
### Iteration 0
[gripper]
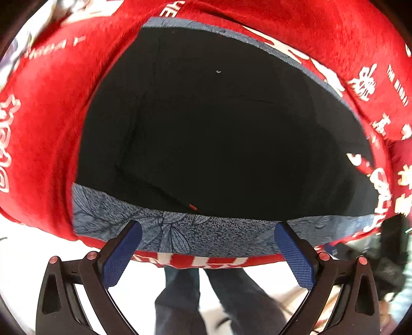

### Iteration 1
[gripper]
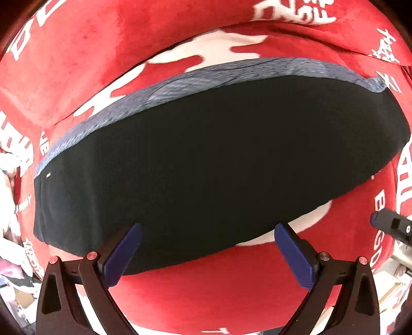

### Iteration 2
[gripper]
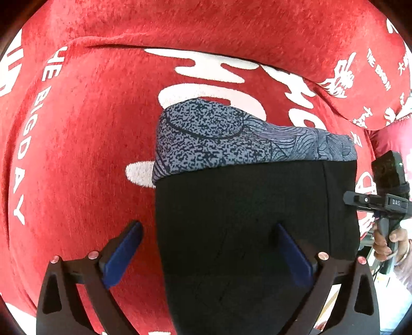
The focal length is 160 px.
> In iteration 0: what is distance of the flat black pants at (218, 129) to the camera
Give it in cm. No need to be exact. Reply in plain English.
Somewhere near 16 cm.
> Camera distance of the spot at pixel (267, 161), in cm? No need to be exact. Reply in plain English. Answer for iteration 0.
Close to 18 cm.
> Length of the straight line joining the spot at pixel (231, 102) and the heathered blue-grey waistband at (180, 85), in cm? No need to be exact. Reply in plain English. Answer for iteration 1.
Straight line: 5 cm.
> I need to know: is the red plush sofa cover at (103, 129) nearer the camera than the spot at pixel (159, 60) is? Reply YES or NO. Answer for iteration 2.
YES
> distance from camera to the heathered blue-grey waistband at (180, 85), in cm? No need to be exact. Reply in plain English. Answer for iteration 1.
Estimated at 13 cm.
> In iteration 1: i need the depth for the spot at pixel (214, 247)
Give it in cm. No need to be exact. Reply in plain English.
It's about 12 cm away.
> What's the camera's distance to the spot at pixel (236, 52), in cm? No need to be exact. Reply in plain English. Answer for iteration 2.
It's roughly 19 cm from the lens.
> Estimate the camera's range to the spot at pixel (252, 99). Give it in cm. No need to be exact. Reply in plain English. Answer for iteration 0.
The camera is 18 cm from the spot at pixel (252, 99).
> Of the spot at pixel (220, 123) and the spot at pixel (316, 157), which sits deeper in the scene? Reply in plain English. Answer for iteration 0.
The farther one is the spot at pixel (316, 157).
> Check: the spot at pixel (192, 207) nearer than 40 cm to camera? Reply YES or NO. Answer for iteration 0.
YES
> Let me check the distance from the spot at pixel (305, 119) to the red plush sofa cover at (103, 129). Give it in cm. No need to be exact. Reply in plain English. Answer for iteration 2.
I get 32 cm.
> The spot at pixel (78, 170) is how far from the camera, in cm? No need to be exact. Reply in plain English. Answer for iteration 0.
Its depth is about 13 cm.
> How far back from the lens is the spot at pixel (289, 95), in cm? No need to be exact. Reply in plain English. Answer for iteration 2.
The camera is 25 cm from the spot at pixel (289, 95).
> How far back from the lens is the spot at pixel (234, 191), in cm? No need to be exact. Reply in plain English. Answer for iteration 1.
It's 12 cm away.
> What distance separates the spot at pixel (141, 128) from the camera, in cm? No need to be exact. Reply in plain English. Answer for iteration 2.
Depth: 14 cm.
